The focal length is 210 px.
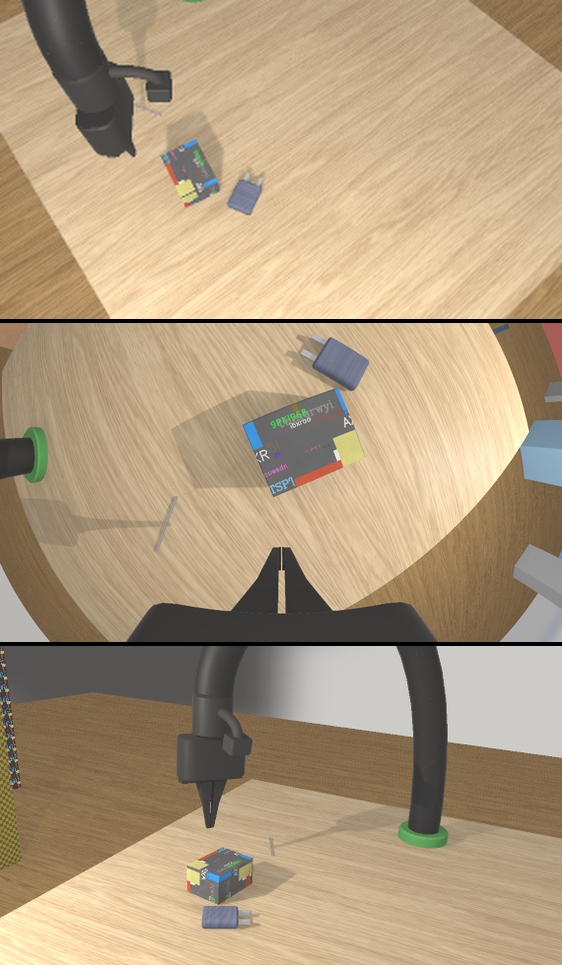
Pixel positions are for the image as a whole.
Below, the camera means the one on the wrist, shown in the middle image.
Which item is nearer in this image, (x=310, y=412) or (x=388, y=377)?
(x=310, y=412)

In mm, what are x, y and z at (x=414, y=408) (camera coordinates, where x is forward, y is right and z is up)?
(194, 148, 82)

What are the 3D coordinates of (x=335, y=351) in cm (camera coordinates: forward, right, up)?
(17.0, 5.1, 12.3)

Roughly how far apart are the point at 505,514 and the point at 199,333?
81.46 inches

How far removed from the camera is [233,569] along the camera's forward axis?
8.44 inches

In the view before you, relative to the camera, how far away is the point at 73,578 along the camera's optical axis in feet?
0.705

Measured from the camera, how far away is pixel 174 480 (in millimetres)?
197

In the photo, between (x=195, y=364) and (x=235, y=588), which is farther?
(x=235, y=588)

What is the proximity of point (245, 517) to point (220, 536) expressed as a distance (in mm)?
34

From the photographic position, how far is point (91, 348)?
16.4cm

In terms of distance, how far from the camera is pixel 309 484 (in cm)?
20.3

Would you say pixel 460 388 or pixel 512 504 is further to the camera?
pixel 512 504

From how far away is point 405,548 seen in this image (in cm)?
21.9

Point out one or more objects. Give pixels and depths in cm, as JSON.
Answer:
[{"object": "plug", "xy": [338, 362], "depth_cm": 17.2}, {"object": "box", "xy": [304, 441], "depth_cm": 15.3}]

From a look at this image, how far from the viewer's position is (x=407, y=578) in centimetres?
100.5

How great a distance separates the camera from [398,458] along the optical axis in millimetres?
202

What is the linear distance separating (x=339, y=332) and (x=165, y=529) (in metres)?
0.281

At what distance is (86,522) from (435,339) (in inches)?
20.61
